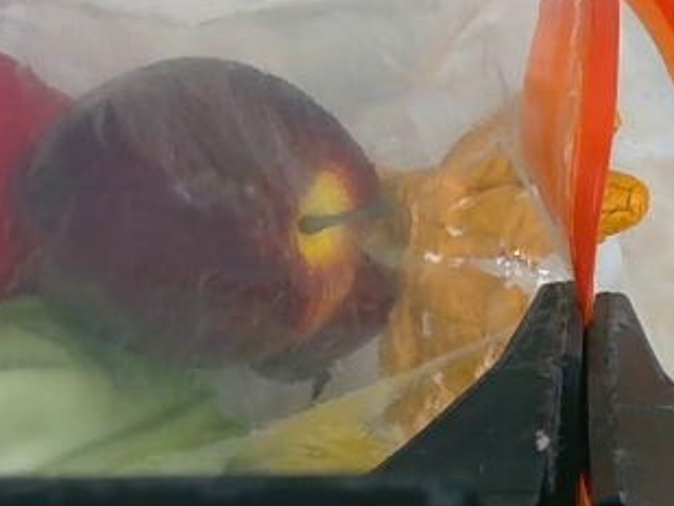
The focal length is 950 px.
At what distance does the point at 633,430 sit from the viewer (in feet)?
0.283

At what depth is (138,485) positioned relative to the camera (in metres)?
0.038

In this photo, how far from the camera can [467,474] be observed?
0.080 metres

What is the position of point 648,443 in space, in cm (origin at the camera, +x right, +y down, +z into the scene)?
(2.8, 1.7, 8.3)

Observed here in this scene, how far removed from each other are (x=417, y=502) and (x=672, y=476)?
0.046m

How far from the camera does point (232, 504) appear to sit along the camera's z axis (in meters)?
0.037

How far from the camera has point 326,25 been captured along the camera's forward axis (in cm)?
37.4

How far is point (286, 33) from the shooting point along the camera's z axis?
37.1 centimetres

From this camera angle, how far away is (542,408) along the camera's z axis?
0.308ft

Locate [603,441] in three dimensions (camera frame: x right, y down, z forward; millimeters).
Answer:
(25, 18, 86)

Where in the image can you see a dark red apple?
(199,206)

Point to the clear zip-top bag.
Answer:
[188, 88]

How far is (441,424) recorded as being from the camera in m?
0.093
